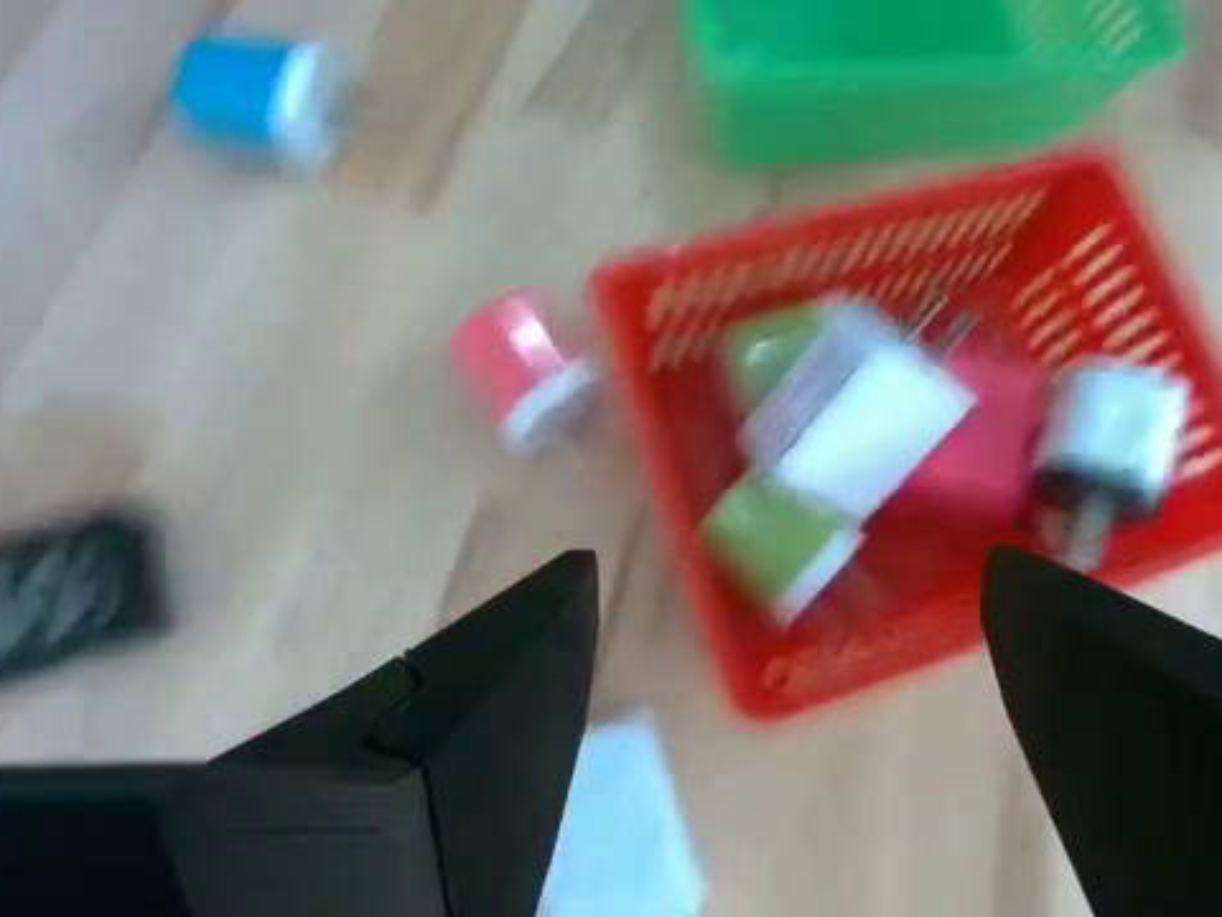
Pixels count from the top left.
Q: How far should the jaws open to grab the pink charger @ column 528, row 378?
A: I'd estimate 2.7 centimetres.
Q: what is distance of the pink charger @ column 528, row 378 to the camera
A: 21.5 centimetres or so.
